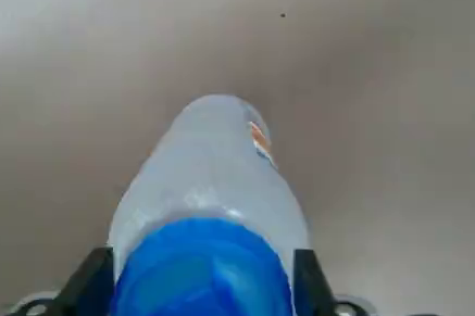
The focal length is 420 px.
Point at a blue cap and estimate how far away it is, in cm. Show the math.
Position in the image: (200, 305)
Opposite edges: (112, 300), (290, 300)
Span in the image = 290 − 112 = 178 px
True span ≈ 5.5 cm
Distance from the camera = focal length × true span ÷ span in the image = 420 × 5.5 ÷ 178 = 13.0 cm
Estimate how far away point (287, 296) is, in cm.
13.2
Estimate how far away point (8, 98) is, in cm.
38.2
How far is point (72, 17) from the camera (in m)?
0.37
